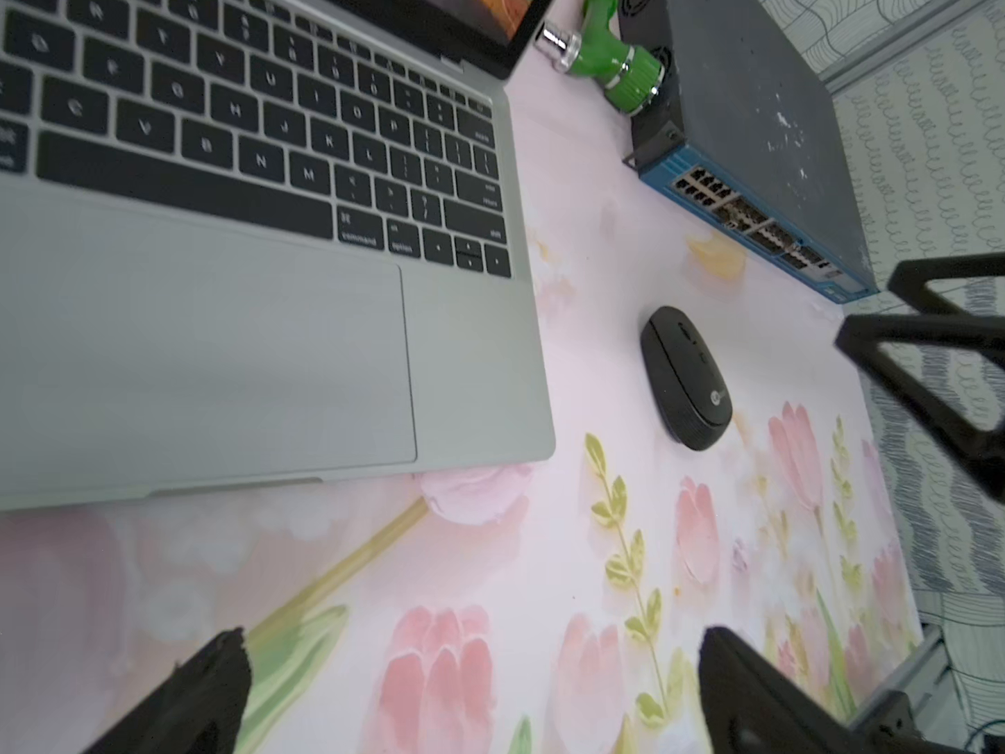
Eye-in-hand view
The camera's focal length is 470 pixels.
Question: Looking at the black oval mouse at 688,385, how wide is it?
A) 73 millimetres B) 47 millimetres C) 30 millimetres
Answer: B

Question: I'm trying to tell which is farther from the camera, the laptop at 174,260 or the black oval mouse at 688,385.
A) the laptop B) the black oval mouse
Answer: B

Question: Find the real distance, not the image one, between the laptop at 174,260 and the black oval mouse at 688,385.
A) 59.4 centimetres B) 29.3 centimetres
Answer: B

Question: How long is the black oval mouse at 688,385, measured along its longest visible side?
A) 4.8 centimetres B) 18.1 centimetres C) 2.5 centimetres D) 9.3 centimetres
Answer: D

